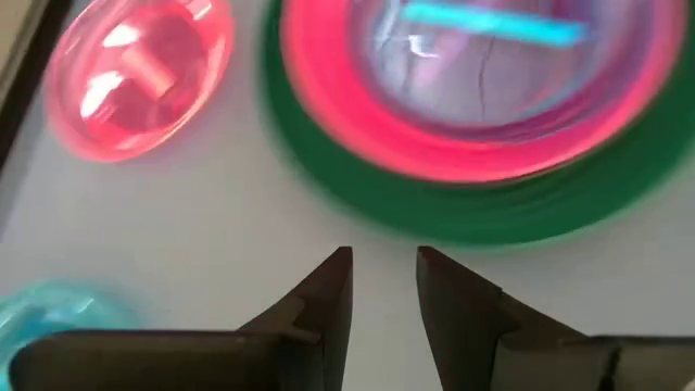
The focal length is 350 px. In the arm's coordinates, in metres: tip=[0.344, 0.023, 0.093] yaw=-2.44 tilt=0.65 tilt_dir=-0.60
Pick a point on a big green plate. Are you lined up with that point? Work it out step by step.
Big green plate: pixel (534, 210)
Where the gripper would land if lowered vertically: (403, 278)
Gap right in the image ≈ 0.064 m
Gap up in the image ≈ 0.028 m
Image right, in the arm's axes = (cos(yaw), sin(yaw)) = (cos(-2.44), sin(-2.44)) = (-0.764, -0.645)
Image up, in the arm's axes = (-sin(yaw), cos(yaw)) = (0.645, -0.764)
Move = gap right * image right + gap up * image up = 0.064 * (-0.764, -0.645) + 0.028 * (0.645, -0.764) = (-0.031, -0.063) m
Target = tip + move = (0.344, 0.023) + (-0.031, -0.063) = (0.313, -0.040) m
Distance to move = sqrt((-0.031)^2 + (-0.063)^2) = 0.070 m
Lined up (within 0.02 m)? 0.070 >= 0.02, so no
